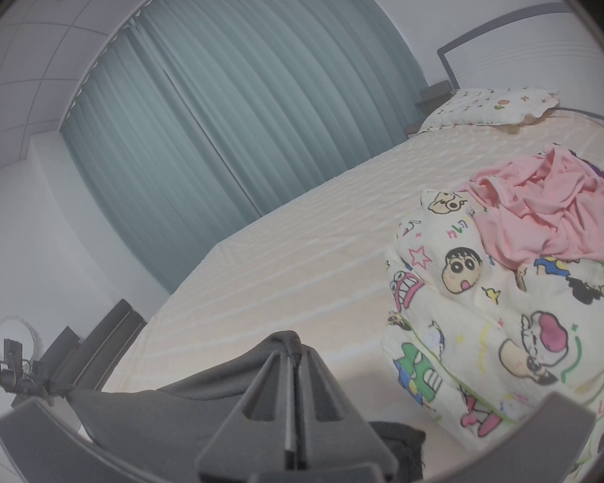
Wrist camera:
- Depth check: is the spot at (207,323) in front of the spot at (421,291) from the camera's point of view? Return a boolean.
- false
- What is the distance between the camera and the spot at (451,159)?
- approximately 44.7 centimeters
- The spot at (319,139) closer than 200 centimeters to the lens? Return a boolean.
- true
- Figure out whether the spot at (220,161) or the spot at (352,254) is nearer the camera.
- the spot at (352,254)
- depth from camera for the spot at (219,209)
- approximately 153.1 centimeters
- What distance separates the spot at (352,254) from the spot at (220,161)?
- approximately 142.3 centimeters
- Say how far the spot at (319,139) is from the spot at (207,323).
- approximately 135.9 centimeters
